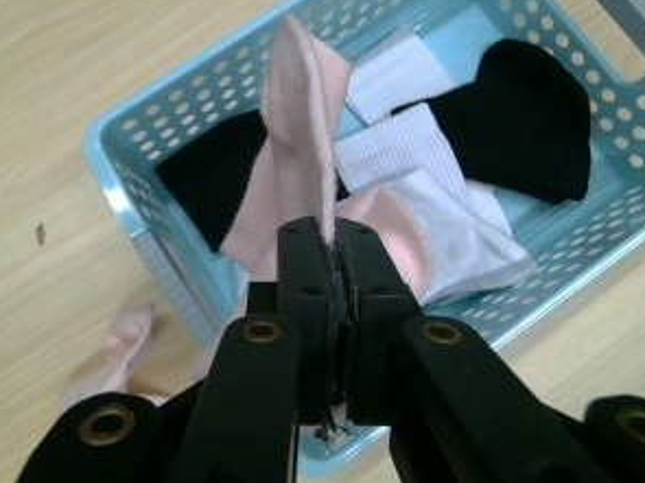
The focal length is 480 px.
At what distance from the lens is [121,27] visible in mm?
333

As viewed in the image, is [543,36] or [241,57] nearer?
[241,57]

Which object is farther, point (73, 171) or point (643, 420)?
point (73, 171)

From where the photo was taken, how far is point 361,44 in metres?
0.337

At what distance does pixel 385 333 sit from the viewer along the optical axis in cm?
8.1

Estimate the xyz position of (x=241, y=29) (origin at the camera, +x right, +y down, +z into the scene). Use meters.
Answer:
(-0.044, -0.115, 0.253)

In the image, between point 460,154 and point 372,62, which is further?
point 372,62

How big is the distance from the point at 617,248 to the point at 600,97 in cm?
12.2

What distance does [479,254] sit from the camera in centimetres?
29.3

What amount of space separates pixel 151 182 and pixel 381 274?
25.4 centimetres

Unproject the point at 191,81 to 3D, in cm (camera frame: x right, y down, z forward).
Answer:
(-7.3, -8.9, 25.7)

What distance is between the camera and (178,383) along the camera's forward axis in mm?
304

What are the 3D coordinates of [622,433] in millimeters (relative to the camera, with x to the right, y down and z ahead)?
(35, 23, 59)

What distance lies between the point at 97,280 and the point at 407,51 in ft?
0.875

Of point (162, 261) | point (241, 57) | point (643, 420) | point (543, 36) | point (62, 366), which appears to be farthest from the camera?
point (543, 36)

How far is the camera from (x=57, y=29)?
0.329 meters

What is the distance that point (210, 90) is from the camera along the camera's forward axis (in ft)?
0.907

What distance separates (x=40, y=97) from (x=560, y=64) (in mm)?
359

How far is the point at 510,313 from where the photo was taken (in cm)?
25.7

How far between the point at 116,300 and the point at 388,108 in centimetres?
22.5

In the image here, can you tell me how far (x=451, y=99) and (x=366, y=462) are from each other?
0.790ft

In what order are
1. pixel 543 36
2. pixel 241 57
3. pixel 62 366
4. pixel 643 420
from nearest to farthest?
1. pixel 643 420
2. pixel 241 57
3. pixel 62 366
4. pixel 543 36

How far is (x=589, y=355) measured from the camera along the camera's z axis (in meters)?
0.326
